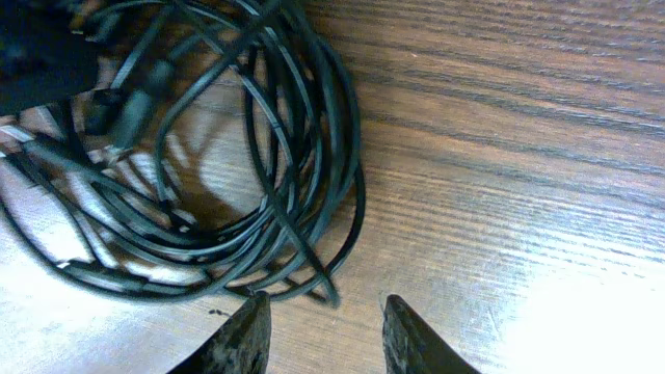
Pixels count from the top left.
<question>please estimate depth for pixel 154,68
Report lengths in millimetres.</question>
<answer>122 mm.</answer>
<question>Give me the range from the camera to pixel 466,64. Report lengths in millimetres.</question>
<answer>99 mm.</answer>
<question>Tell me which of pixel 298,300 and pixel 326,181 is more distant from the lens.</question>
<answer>Pixel 298,300.</answer>
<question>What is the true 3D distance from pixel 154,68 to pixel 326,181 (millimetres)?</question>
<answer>76 mm.</answer>
